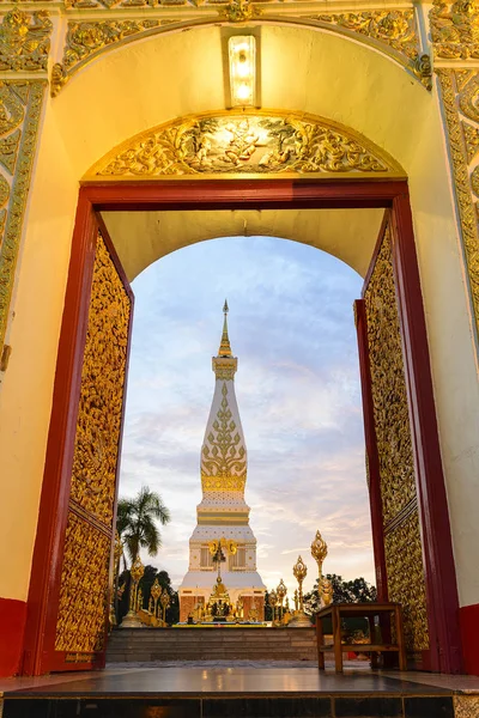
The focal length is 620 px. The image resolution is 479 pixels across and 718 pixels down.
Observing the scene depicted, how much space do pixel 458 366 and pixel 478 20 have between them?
2081 millimetres

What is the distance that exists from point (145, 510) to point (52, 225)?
1707 cm

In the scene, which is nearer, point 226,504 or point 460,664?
point 460,664

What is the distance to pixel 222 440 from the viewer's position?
1458 centimetres

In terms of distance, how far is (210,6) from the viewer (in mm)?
3730

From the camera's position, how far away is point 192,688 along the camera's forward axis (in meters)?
2.05

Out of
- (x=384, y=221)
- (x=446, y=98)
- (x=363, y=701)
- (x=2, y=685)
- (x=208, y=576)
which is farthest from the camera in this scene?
(x=208, y=576)

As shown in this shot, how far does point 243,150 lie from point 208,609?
8.63 m

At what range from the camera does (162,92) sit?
3973 millimetres

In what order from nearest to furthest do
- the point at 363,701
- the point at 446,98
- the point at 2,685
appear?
the point at 363,701 → the point at 2,685 → the point at 446,98

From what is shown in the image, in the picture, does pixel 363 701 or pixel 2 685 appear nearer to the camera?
pixel 363 701

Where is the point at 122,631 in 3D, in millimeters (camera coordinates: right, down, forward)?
(-1557, 3633, 8250)

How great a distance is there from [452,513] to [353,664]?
101 inches

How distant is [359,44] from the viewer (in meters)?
3.62

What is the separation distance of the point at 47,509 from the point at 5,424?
0.57 m

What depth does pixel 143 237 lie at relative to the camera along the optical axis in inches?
201

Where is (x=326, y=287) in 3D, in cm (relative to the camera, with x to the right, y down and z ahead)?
(189, -155, 1348)

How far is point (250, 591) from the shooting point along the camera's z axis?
1234 cm

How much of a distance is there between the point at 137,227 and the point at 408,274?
2300mm

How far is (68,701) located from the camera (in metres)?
1.90

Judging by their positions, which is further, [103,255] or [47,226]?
[103,255]

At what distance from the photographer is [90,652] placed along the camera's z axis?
3.62 meters

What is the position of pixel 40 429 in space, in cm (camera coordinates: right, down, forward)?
(-105, 37, 325)
